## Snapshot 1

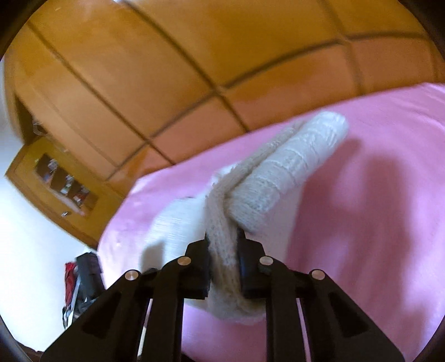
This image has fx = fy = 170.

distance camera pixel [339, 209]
It's roughly 0.209 metres from the lens.
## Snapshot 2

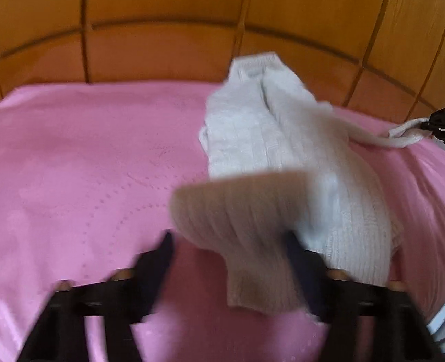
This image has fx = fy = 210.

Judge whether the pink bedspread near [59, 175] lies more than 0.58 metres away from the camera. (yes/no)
no
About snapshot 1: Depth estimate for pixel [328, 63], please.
Looks like 0.280 metres.
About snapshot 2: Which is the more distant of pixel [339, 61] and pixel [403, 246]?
I'd go with pixel [339, 61].
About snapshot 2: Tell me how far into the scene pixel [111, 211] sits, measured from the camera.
Estimated at 0.224 metres.
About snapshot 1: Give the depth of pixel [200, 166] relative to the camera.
Roughly 0.562 metres.
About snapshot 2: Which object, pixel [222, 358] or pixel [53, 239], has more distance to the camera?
Pixel [53, 239] is deeper.
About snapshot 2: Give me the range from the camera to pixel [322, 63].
Approximately 0.512 metres.
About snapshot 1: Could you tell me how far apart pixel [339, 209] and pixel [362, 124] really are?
approx 0.208 metres
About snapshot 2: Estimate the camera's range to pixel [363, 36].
It's roughly 0.431 metres from the lens.
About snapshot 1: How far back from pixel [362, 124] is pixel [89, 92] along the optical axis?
About 0.200 metres.
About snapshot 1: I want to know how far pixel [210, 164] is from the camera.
Roughly 0.528 metres.
